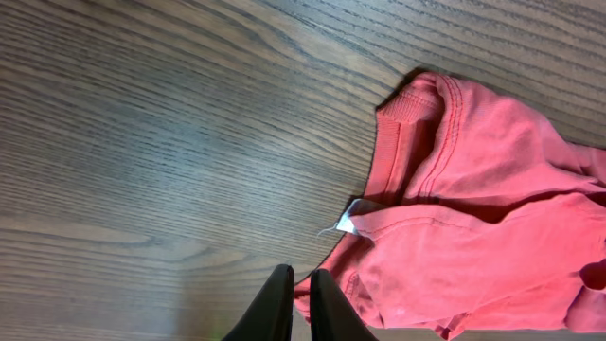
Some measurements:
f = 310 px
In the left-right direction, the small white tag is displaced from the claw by 4.1 centimeters right.
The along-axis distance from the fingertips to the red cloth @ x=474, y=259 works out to 12.4 centimeters.
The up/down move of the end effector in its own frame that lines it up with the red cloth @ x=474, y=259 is 10.3 centimeters down.
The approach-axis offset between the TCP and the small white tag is 10.9 centimeters.
